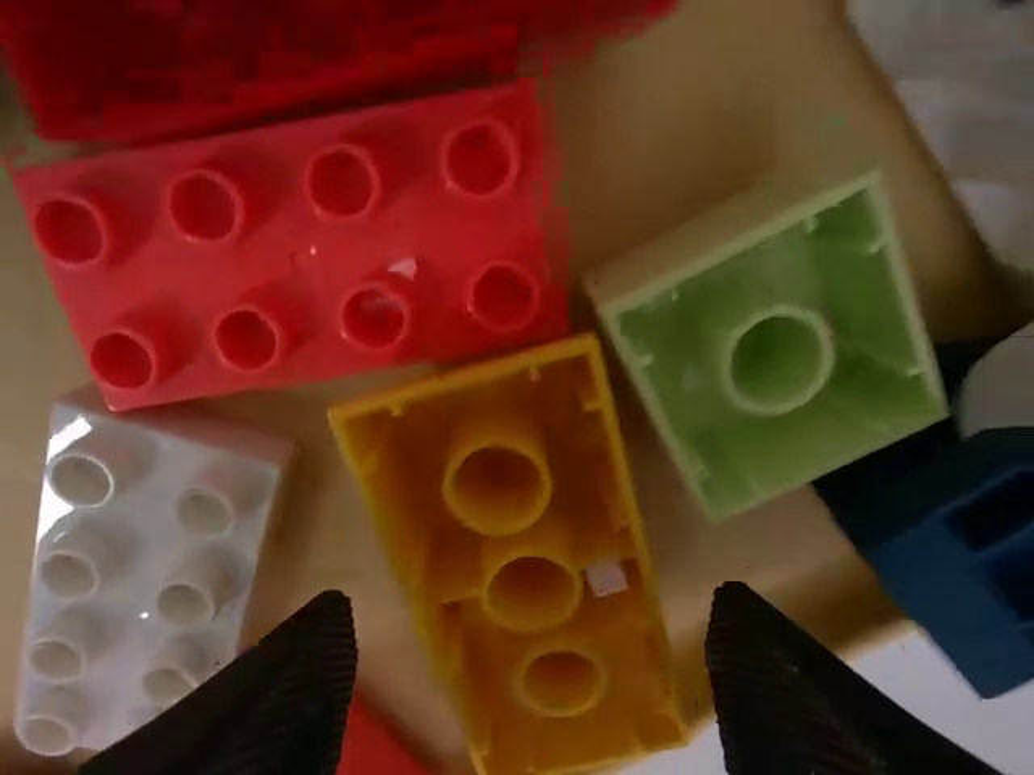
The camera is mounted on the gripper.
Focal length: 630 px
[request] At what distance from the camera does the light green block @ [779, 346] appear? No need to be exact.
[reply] 8 cm
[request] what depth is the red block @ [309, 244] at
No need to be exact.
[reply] 8 cm
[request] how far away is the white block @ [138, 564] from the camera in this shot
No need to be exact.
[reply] 9 cm
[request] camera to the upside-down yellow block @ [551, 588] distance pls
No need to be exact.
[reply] 9 cm
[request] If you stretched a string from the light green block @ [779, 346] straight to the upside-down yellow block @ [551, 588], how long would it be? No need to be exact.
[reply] 4 cm
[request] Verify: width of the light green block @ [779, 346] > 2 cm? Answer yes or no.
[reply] Yes
